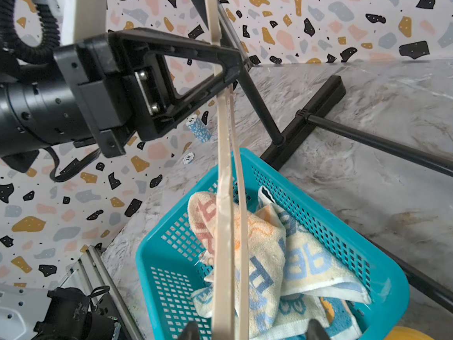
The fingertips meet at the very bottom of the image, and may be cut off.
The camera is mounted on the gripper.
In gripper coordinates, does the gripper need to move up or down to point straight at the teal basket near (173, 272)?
down
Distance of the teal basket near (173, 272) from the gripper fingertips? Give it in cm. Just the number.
41.2
